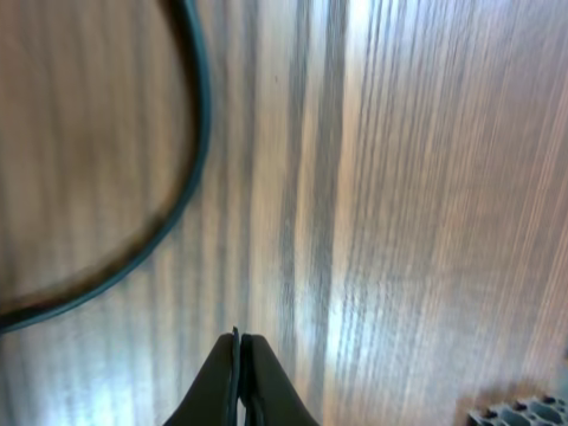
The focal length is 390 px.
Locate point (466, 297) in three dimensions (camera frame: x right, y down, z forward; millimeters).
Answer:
(81, 38, 180)

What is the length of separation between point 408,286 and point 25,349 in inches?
5.71

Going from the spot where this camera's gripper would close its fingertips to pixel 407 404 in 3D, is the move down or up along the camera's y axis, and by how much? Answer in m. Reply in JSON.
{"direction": "down", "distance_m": 0.054}

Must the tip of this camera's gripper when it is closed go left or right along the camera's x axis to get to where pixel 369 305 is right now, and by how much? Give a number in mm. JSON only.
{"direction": "right", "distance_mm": 45}

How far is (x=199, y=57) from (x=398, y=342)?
5.53 inches

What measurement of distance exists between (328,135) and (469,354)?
13.1 centimetres

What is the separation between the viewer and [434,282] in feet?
0.560

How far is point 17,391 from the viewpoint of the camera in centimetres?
11.8

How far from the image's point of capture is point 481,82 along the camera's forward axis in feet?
0.500

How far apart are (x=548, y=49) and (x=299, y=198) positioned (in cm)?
11.6

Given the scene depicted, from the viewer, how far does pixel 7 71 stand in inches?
3.76

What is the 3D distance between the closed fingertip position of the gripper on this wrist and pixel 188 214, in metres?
0.050

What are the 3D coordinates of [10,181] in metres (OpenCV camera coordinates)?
(-0.079, -0.009, 0.102)

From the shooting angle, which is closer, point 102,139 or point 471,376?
point 102,139

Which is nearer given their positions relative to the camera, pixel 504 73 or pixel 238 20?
pixel 238 20

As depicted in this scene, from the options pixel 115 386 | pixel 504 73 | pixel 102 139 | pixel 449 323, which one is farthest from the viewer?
pixel 449 323

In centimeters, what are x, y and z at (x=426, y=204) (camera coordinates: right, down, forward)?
(5.6, -0.4, 15.8)

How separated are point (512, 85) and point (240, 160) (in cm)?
11.3

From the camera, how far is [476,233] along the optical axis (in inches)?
6.76

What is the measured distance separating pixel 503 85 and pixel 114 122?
0.474ft

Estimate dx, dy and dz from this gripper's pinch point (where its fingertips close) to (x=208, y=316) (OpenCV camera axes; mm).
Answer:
(-17, 3, 42)

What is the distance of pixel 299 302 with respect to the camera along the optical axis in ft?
0.488

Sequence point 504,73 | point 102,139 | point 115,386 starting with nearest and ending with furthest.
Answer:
point 102,139
point 115,386
point 504,73

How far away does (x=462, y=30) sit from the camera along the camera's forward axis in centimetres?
14.3

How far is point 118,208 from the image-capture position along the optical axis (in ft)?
0.378

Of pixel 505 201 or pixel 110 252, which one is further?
pixel 505 201

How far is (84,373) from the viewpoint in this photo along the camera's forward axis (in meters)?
0.125
